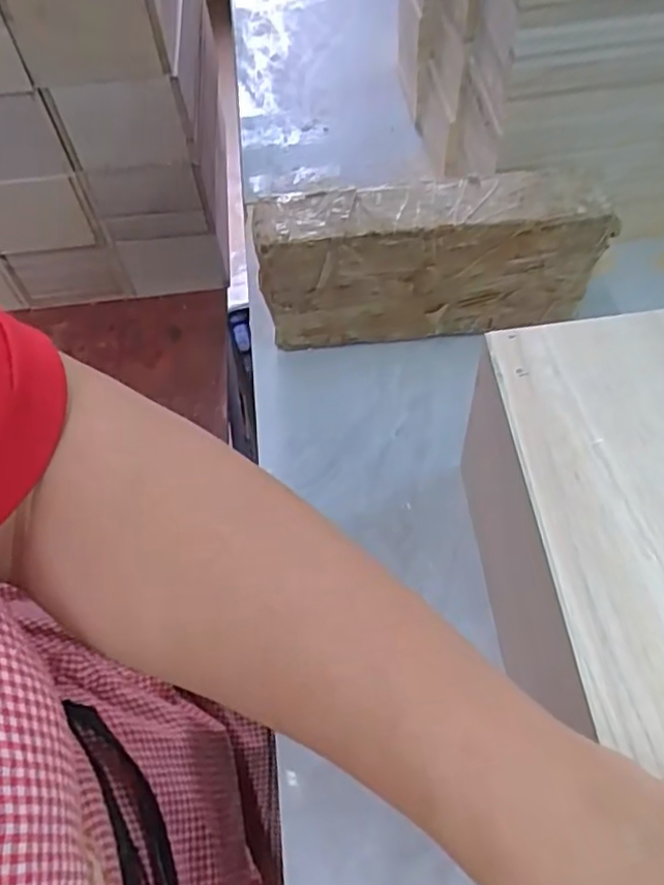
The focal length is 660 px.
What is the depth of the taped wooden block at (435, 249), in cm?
42.6
